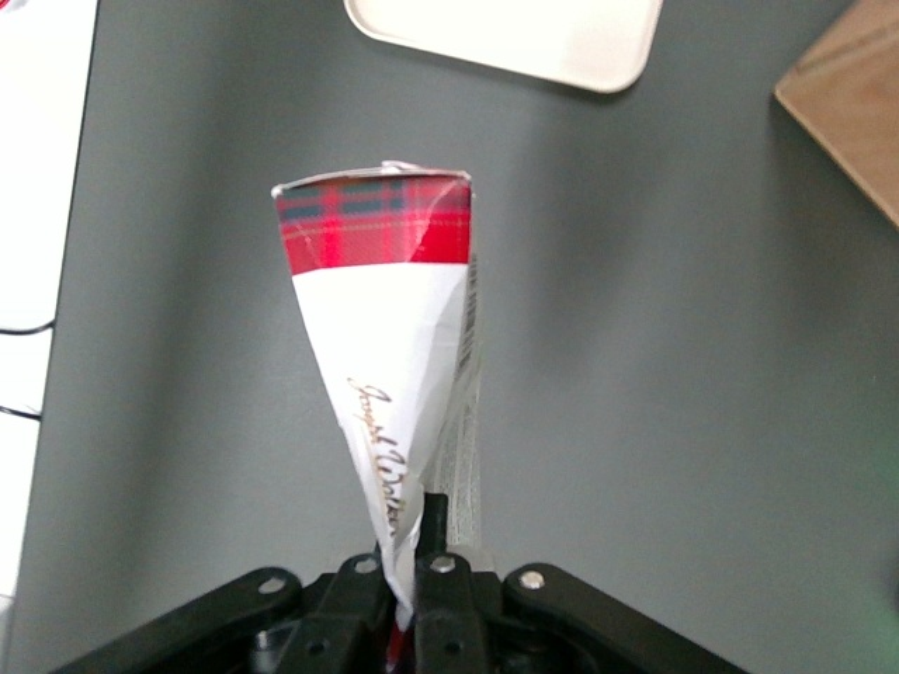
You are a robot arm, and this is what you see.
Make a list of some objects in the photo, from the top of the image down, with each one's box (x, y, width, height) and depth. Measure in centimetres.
- white tray: [344, 0, 319, 93], 47.0 cm
- brown wooden box: [775, 0, 124, 227], 41.3 cm

